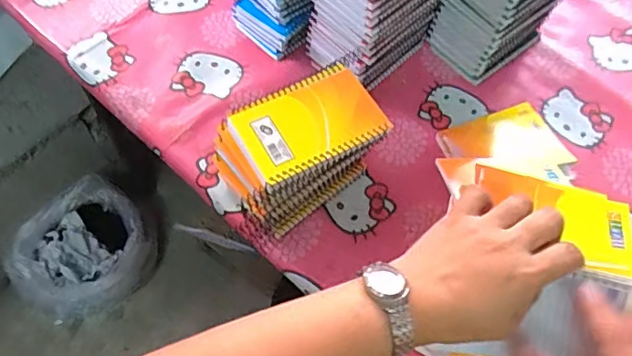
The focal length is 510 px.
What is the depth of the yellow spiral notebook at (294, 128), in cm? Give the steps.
Endpoints: (232, 163), (373, 99)
Physical span: about 14.3 cm
Span in pixels = sqrt((373 - 232)^2 + (163 - 99)^2) = 155 px
Distance from the camera = focal length * physical span / span in pixels = 510 * 14.3 / 155 = 47.1 cm
